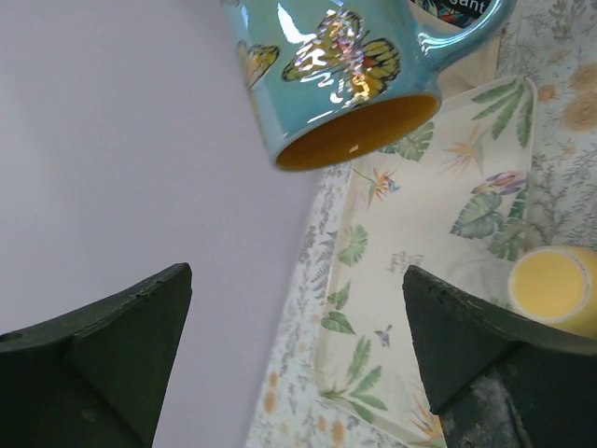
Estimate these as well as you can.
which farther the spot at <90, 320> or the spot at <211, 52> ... spot at <211, 52>
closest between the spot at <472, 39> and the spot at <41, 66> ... spot at <472, 39>
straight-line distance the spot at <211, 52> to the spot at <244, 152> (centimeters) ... 18
